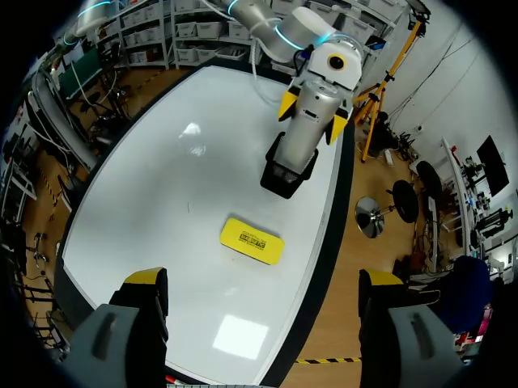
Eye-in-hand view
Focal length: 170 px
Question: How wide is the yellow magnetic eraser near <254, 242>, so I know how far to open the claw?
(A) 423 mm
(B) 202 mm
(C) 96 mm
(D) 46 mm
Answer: D

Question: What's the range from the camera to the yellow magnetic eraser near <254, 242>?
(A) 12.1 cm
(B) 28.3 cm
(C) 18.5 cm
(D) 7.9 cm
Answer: B

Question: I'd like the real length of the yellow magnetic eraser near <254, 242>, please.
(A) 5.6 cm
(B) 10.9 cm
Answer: B

